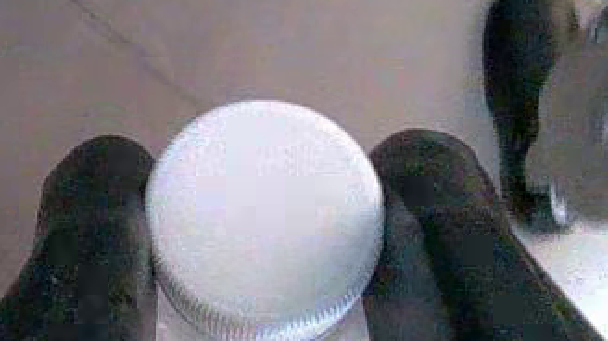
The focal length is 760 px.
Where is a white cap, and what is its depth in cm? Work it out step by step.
Location: (264, 197)
Edge pixels: (151, 227), (382, 227)
Span in the image = 382 - 151 = 231 px
Actual span ≈ 2.6 cm
Depth = focal length * actual span / span in the image = 760 * 2.6 / 231 = 8.6 cm
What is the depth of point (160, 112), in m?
0.69
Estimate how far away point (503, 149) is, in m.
0.60
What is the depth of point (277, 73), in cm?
64.7
